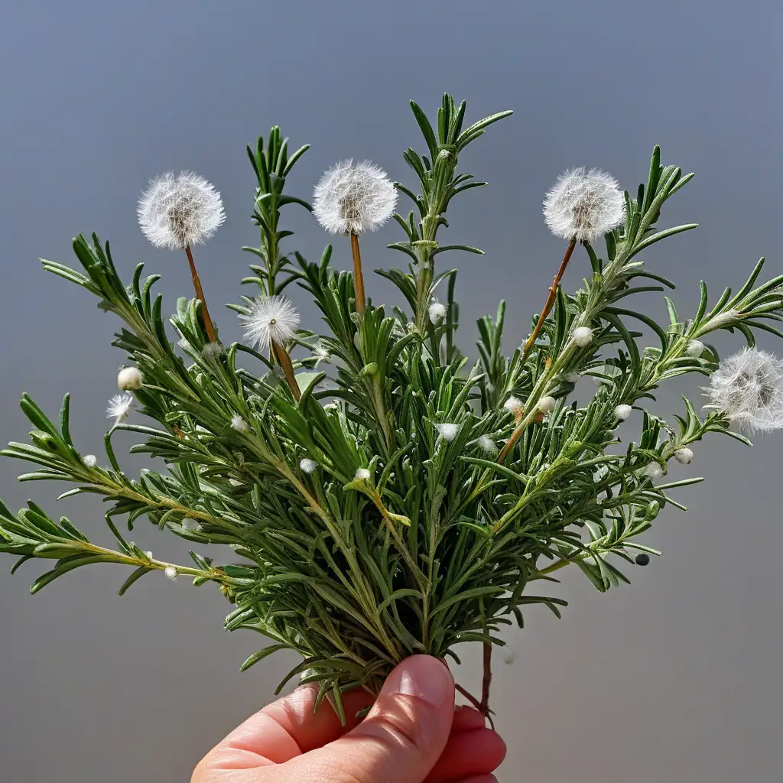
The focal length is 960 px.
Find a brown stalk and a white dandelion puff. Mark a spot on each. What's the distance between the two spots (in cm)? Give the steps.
Brown stalk: at (201, 297), depth ≈ 29.4 cm
White dandelion puff: at (180, 210), depth ≈ 30.3 cm
Gap in the image plane ≈ 3.0 cm
Depth gap = 30.3 - 29.4 = 0.9 cm
Distance = √(gap in the image plane² + depth gap²) = √(3.0² + 0.9²) = 3.1 cm
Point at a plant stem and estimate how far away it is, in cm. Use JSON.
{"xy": [550, 297], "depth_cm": 30.9}
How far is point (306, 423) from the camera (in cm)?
28.6
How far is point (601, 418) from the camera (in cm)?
32.1
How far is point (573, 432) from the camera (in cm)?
32.4
